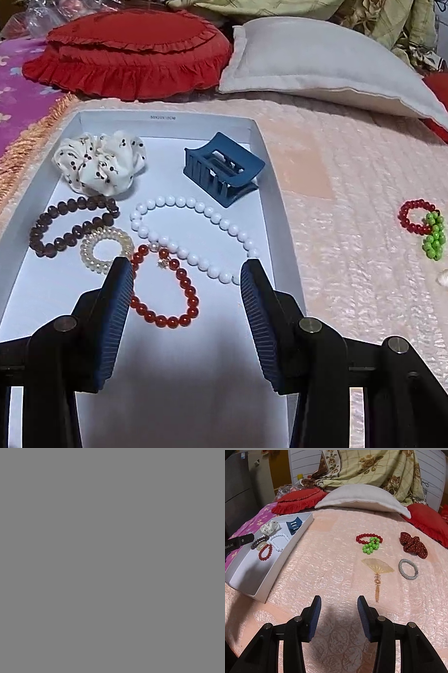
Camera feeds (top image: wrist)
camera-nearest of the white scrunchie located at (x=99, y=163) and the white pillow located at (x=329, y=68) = The white scrunchie.
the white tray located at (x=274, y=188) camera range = 10.2 inches.
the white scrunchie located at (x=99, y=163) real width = 3.2 inches.
